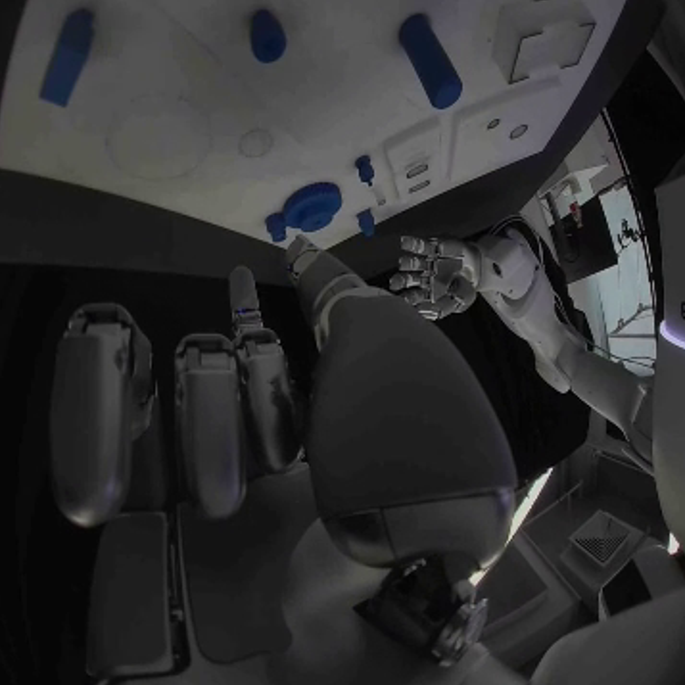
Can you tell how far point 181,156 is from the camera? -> about 128 mm
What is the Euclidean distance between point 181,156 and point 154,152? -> about 18 mm
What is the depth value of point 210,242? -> about 249 mm
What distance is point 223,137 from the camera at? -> about 131 mm
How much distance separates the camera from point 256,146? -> about 152 mm
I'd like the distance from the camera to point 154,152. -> about 113 mm
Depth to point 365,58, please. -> about 100 mm
